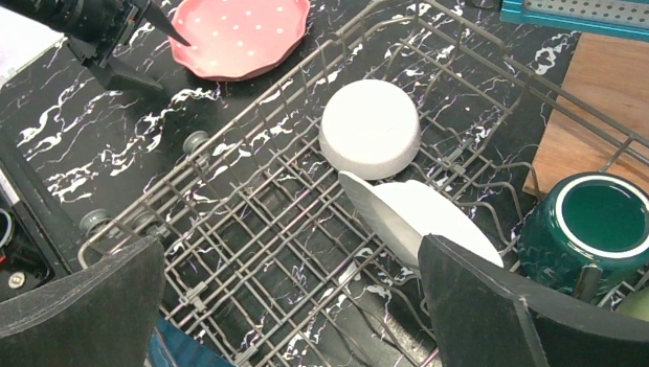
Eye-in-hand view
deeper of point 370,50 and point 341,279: point 370,50
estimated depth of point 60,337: 80 millimetres
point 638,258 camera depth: 339 millimetres
